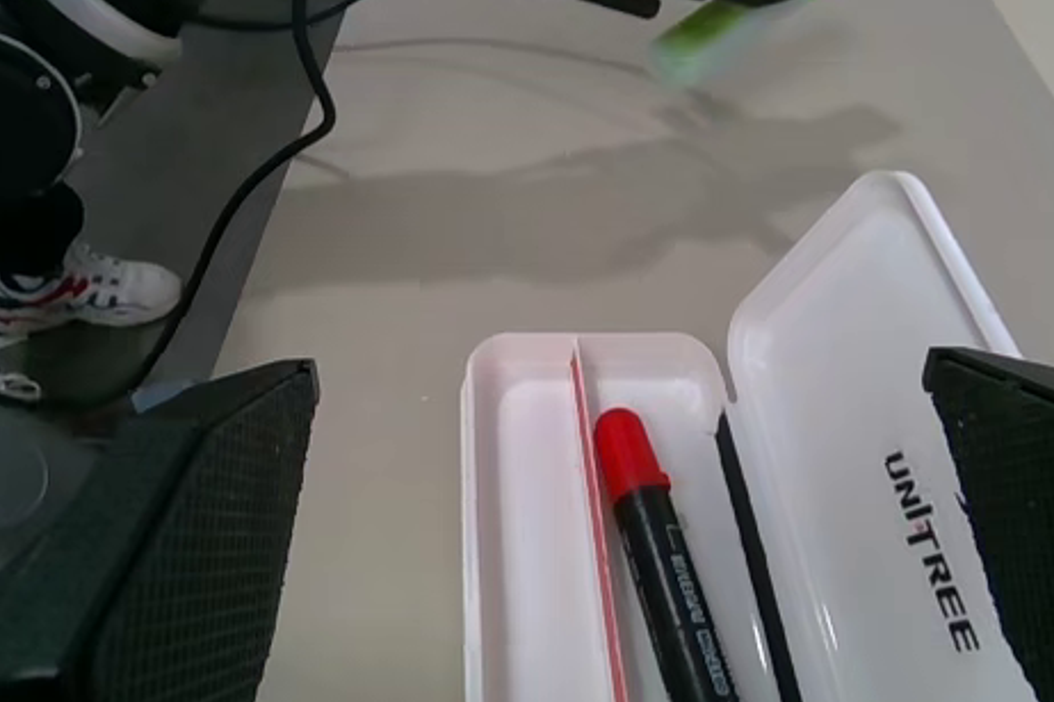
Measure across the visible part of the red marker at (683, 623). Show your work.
Actual size ≈ 1.8 cm
Edges: (649, 635), (710, 615)
Size in pixels = √((710 - 649)² + (635 - 615)²) = 64 px
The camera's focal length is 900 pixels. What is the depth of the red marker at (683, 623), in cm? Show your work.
Depth = focal length × actual size / size in pixels = 900 × 1.8 / 64 = 25.3 cm
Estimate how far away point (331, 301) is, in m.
0.34
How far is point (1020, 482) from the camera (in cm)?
8.4
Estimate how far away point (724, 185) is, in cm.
39.4
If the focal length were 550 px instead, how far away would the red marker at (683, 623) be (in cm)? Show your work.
Depth = focal length × actual size / size in pixels = 550 × 1.8 / 64 = 15.5 cm
